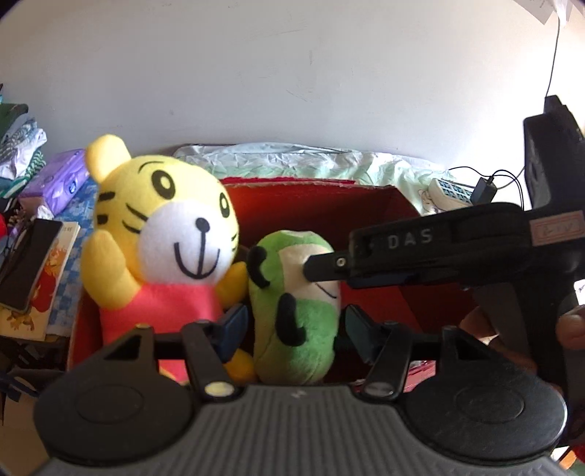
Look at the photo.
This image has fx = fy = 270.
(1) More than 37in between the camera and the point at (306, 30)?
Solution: No
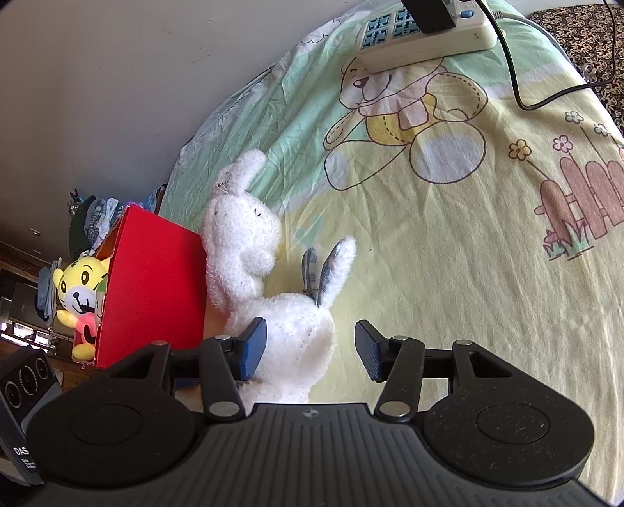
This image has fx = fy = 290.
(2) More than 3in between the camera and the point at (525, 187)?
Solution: Yes
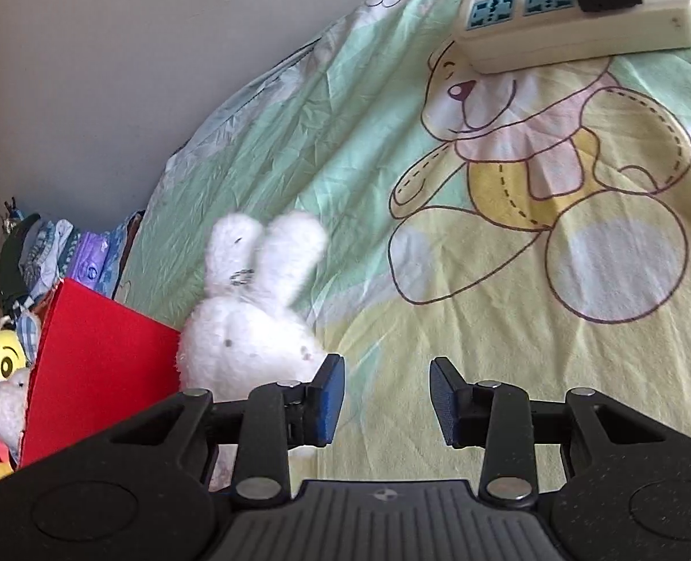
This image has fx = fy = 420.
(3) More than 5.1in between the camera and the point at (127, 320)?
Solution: Yes
